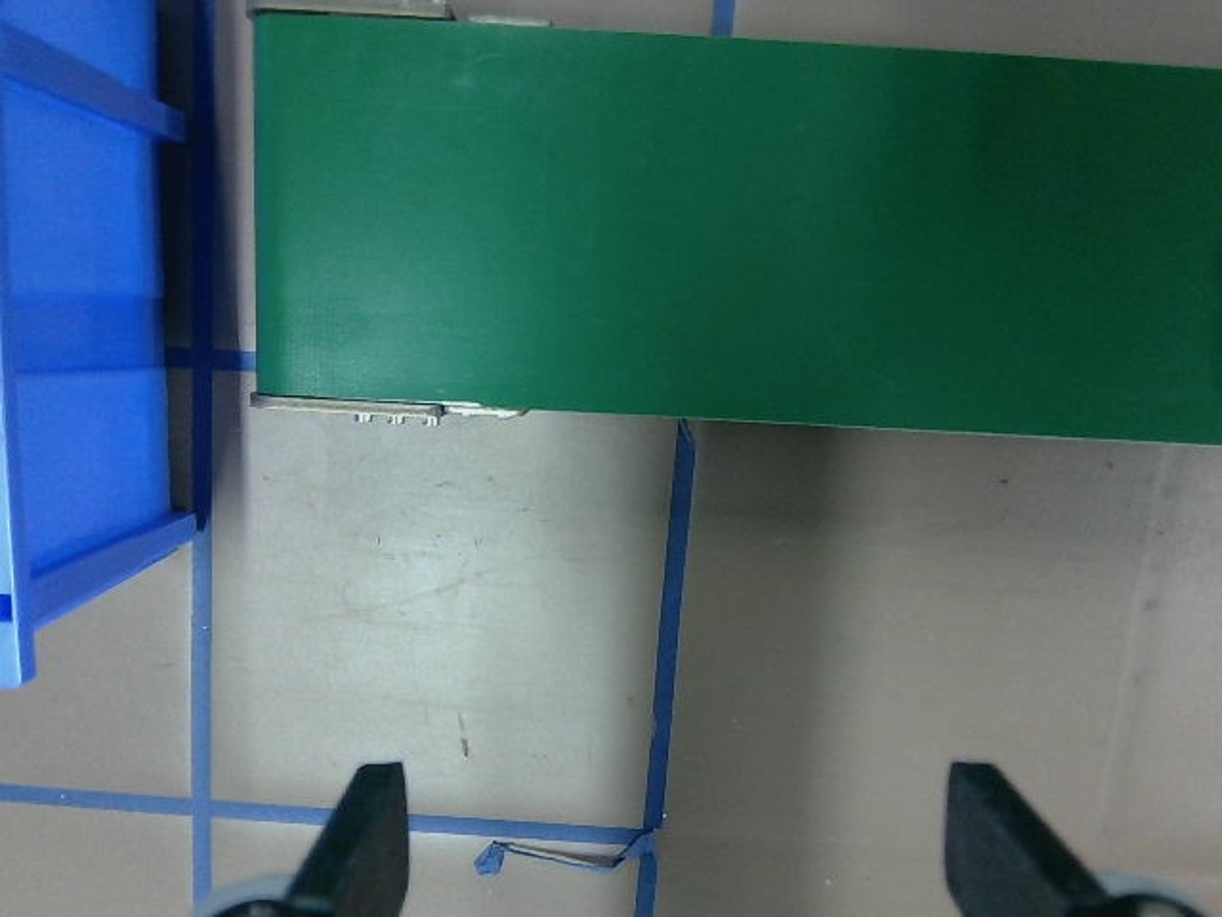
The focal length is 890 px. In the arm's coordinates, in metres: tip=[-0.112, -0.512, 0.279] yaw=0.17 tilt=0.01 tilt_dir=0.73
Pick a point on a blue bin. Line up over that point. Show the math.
Blue bin: at (86, 520)
Going straight down, the gripper lands at: (640, 514)
Offset right in the picture ~ -0.231 m
Offset up in the picture ~ 0.015 m
Picture right, in the arm's axes = (cos(yaw), sin(yaw)) = (cos(0.17), sin(0.17)) = (0.986, 0.169)
Picture up, in the arm's axes = (-sin(yaw), cos(yaw)) = (-0.169, 0.986)
Move = offset right * picture right + offset up * picture up = -0.231 * (0.986, 0.169) + 0.015 * (-0.169, 0.986) = (-0.230, -0.024) m
Target = tip + move = (-0.112, -0.512) + (-0.230, -0.024) = (-0.342, -0.536) m
Length of the move = sqrt((-0.230)**2 + (-0.024)**2) = 0.231 m
Already lined up (within 0.02 m)? 0.231 >= 0.02, so no
